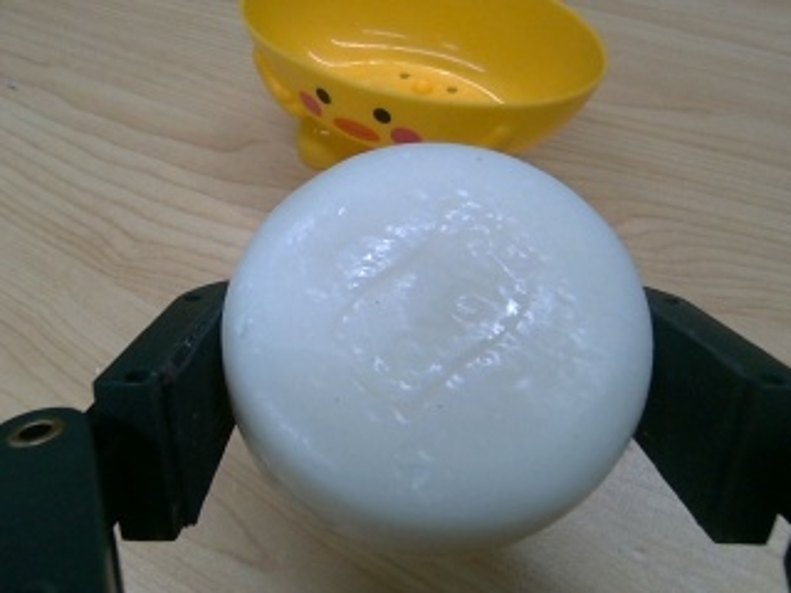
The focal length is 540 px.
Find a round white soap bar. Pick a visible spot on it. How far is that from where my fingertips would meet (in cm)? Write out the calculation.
Where the fingertips would meet: at (422, 327), depth: about 11.2 cm
Round white soap bar: at (436, 315), depth: about 7.5 cm
Forward = object depth - fingertip depth = 7.5 - 11.2 = -3.7 cm
Right of the fingertips: about -0.1 cm
Down from the fingertips: about -0.4 cm
Total distance = sqrt(forward^2 + right^2 + down^2) = sqrt((-3.7)^2 + (-0.1)^2 + (-0.4)^2) = 3.7 cm
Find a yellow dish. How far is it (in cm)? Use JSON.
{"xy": [394, 70], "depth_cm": 22.2}
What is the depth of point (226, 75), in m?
0.26
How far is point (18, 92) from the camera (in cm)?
26.1
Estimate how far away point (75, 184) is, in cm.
22.2
